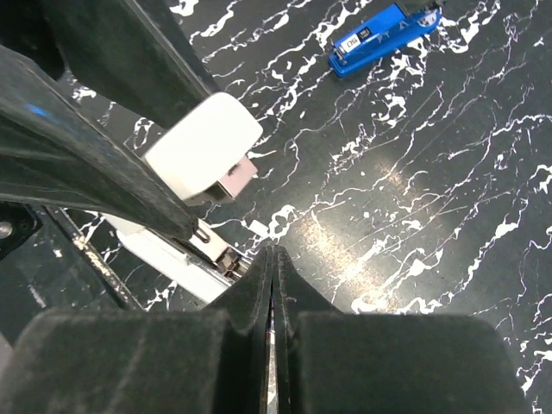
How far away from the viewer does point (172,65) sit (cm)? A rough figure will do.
The depth is 10 cm.
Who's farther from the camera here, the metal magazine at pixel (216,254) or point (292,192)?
Point (292,192), it's more distant.
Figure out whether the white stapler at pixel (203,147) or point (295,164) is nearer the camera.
The closer one is the white stapler at pixel (203,147).
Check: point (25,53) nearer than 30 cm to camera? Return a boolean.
true
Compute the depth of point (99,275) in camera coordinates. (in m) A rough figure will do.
The camera is 0.39 m from point (99,275).
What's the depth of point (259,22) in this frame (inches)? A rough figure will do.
17 in.
